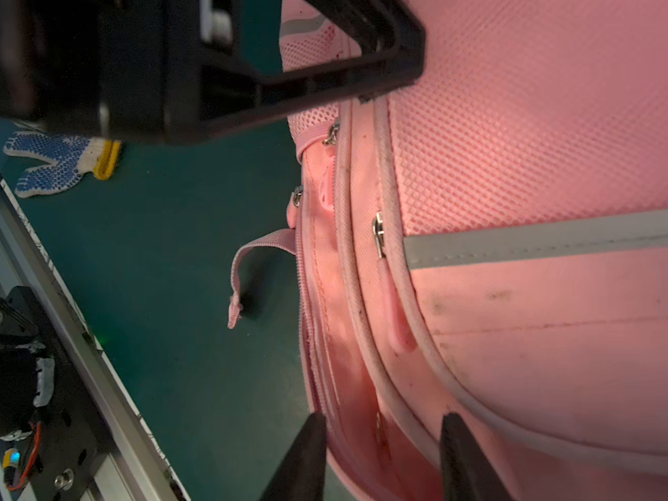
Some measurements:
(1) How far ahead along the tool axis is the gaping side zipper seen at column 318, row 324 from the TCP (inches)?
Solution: 2.1 inches
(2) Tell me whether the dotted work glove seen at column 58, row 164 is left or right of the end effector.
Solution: left
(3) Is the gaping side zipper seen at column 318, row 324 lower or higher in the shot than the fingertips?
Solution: higher
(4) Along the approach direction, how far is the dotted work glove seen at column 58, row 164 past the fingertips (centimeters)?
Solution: 29.0 centimeters
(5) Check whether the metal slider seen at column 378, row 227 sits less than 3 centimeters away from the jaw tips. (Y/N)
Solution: N
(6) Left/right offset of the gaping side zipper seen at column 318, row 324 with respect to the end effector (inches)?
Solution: left 1.1 inches
